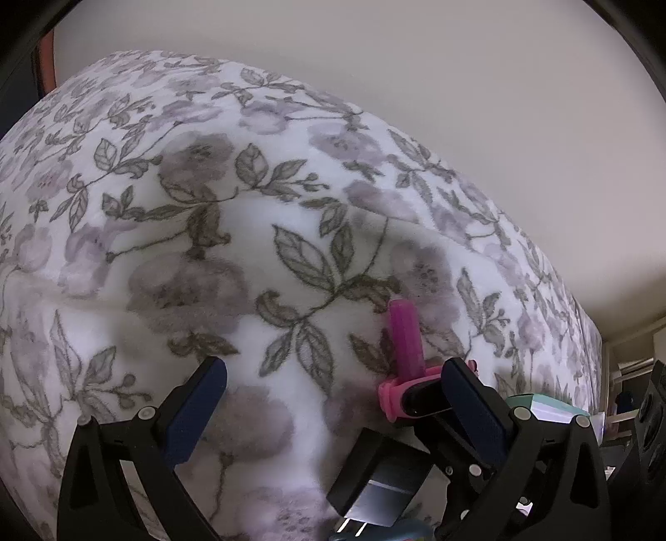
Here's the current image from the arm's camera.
Prompt: Which of these two is further from the camera: the spot at pixel column 446, row 228, the spot at pixel column 528, row 221? Tell me briefly.
Response: The spot at pixel column 528, row 221 sits farther back.

Prompt: Which of these two is further from the camera: the spot at pixel column 213, row 253, the black plug seen at column 379, row 487? Tell me briefly.
Response: The spot at pixel column 213, row 253 sits farther back.

Prompt: Which of these two is further from the camera: the spot at pixel column 478, row 246, the spot at pixel column 210, row 217? Tell me briefly.
Response: The spot at pixel column 478, row 246 sits farther back.

Prompt: Which of these two is further from the camera: the spot at pixel column 549, row 296, the spot at pixel column 180, row 160? Tell me briefly.
Response: The spot at pixel column 549, row 296 sits farther back.

